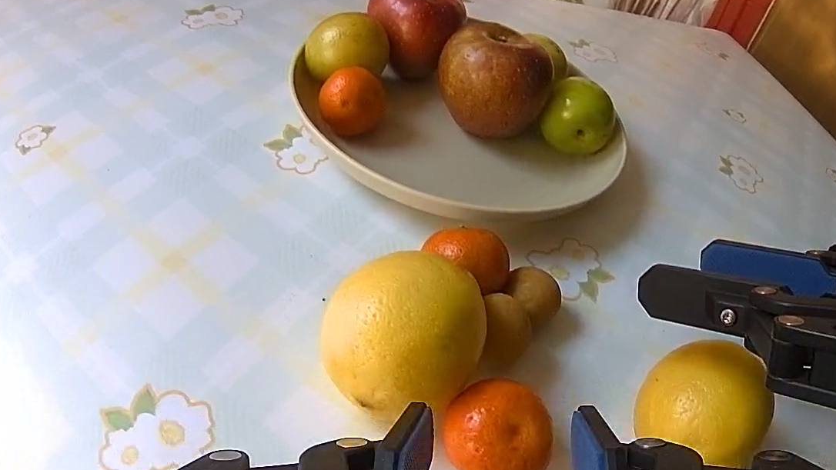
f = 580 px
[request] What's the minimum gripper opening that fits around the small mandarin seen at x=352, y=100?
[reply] 0.035 m.
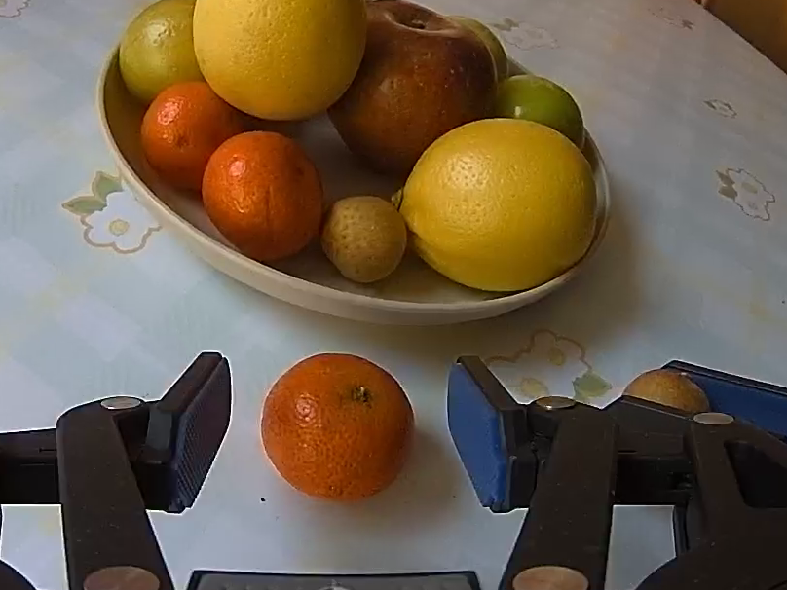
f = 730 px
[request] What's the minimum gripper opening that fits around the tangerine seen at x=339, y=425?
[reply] 0.037 m.
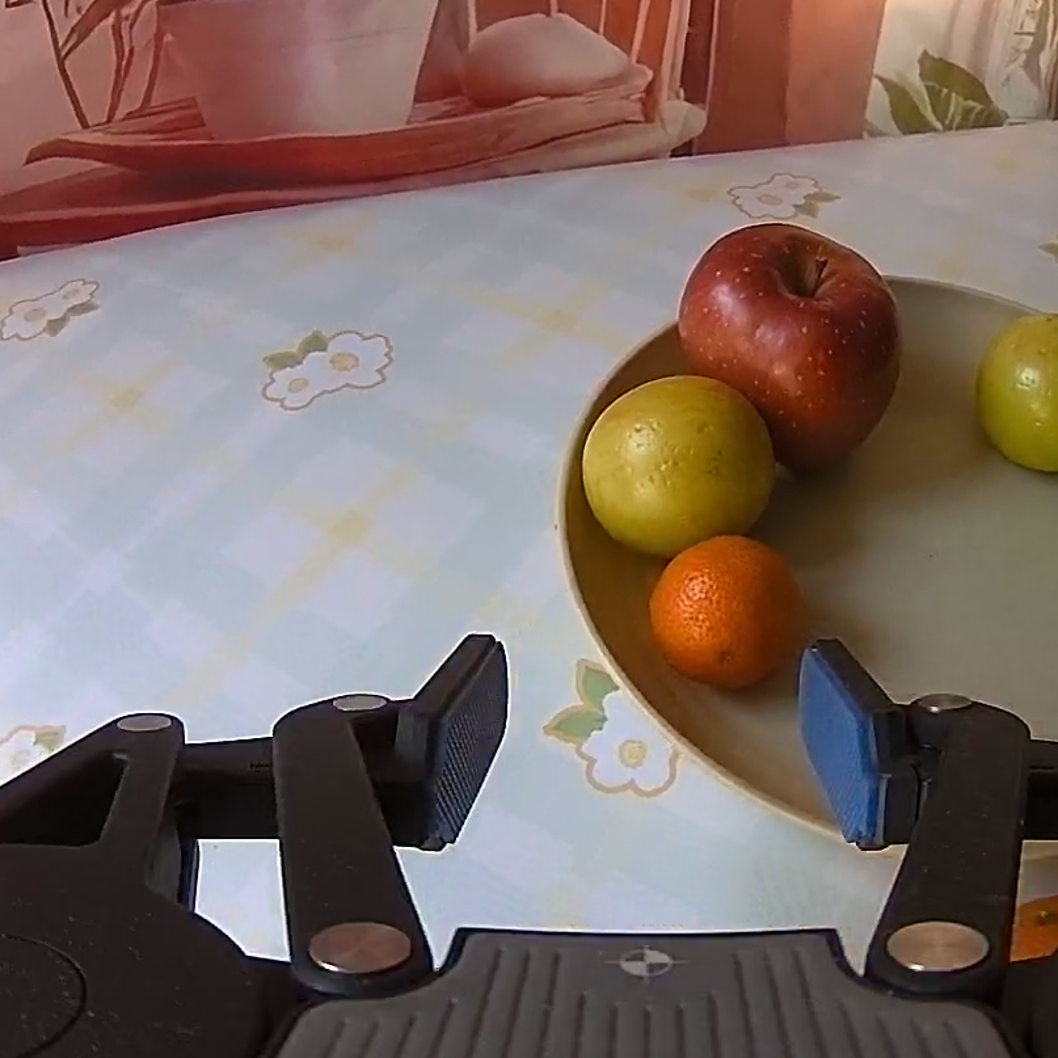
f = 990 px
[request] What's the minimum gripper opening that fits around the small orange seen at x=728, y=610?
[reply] 0.034 m.
